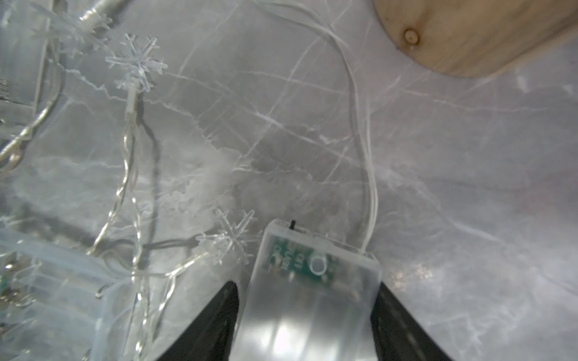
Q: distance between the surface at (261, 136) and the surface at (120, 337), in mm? 127 millimetres
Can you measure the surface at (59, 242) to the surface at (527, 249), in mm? 236 millimetres
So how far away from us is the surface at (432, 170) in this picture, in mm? 93 millimetres
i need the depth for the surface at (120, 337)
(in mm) 110 millimetres
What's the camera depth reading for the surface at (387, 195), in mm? 95 millimetres
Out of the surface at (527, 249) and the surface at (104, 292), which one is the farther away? The surface at (104, 292)
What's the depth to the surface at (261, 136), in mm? 102 millimetres
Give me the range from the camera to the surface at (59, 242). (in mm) 114 millimetres
